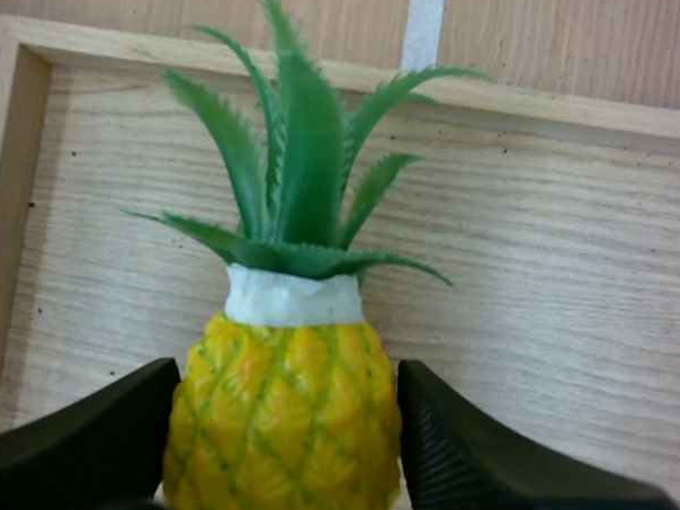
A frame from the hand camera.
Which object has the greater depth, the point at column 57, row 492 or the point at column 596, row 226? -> The point at column 596, row 226
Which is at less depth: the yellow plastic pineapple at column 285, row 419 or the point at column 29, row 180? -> The yellow plastic pineapple at column 285, row 419
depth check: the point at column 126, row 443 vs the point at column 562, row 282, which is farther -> The point at column 562, row 282
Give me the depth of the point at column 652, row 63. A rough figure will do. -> 15 cm
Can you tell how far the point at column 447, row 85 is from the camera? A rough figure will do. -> 13 cm
